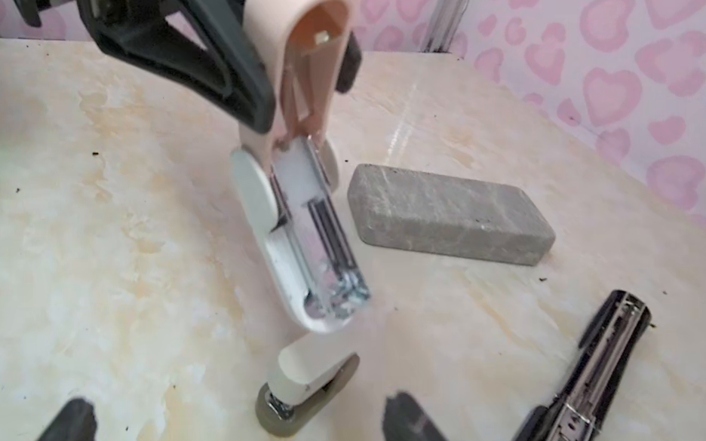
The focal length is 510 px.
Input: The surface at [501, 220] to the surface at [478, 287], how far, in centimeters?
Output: 5.7 cm
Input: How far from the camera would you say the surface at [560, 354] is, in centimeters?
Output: 41.9 cm
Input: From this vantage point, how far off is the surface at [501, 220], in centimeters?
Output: 46.1 cm
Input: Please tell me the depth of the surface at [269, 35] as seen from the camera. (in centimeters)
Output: 10.9 cm
